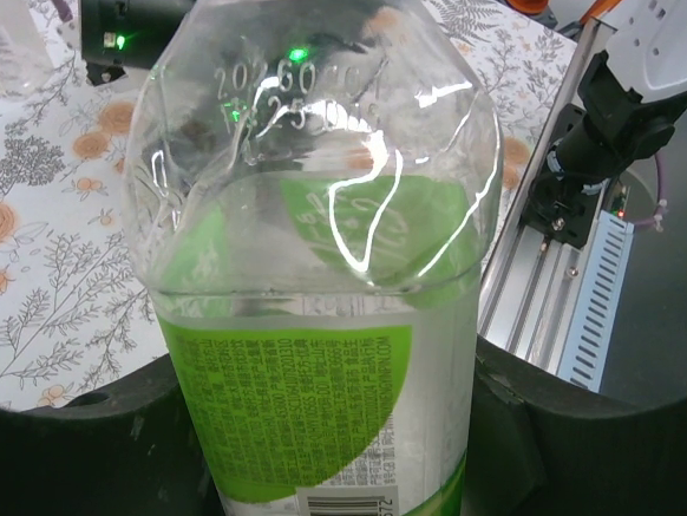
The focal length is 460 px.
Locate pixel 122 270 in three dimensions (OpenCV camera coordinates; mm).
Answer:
(-179, 11, 371)

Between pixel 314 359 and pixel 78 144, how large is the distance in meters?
0.44

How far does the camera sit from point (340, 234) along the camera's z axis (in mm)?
61

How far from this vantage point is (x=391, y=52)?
7.1 cm

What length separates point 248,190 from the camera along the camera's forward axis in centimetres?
6.4

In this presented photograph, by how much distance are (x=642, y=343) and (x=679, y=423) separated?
0.48 meters

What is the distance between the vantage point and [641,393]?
1.357 feet

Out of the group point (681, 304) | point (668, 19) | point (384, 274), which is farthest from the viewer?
point (681, 304)

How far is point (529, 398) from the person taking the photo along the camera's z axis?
0.244 feet

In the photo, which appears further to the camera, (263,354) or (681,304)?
(681,304)

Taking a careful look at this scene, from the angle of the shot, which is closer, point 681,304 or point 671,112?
point 671,112

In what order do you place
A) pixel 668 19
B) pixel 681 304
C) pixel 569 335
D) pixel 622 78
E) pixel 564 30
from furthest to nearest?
1. pixel 564 30
2. pixel 681 304
3. pixel 569 335
4. pixel 622 78
5. pixel 668 19

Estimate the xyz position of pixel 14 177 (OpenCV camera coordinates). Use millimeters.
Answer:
(-280, -68, 388)

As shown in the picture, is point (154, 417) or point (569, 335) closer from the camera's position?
point (154, 417)

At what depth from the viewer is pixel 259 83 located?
0.225ft

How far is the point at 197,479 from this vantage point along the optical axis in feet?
0.28

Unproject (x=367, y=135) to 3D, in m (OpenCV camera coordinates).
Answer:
(0.003, -0.018, 0.066)

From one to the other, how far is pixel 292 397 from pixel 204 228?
2.7 cm

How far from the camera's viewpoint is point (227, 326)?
0.06 metres

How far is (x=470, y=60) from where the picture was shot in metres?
0.58

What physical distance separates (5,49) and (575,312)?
0.56m

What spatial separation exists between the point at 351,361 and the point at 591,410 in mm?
37

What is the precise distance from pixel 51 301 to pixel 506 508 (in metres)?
0.37
